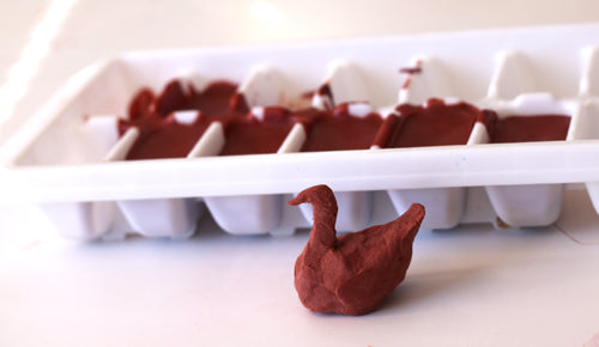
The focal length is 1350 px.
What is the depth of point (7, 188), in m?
0.52
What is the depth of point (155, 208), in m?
0.52
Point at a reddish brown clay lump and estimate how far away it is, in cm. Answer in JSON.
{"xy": [351, 259], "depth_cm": 46.4}
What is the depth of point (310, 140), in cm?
54.8
